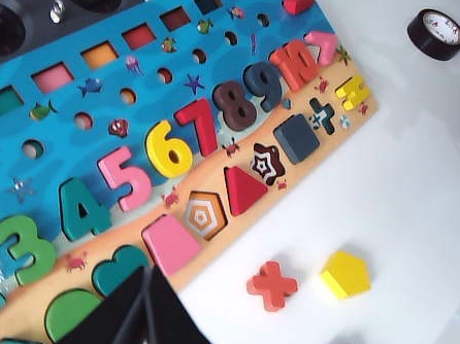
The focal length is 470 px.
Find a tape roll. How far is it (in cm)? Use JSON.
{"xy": [433, 31], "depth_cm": 55.1}
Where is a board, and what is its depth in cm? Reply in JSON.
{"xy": [126, 146], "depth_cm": 30.3}
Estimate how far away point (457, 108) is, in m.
0.505
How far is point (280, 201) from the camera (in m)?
0.371
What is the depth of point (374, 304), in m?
0.356
